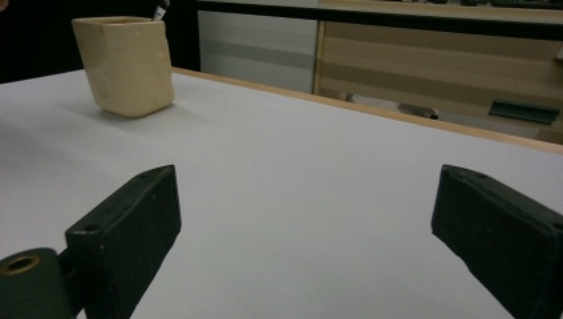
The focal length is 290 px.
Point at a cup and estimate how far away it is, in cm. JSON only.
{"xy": [125, 64], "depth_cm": 32.8}
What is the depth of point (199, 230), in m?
0.201
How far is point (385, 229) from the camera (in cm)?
20.9
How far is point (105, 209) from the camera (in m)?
0.067
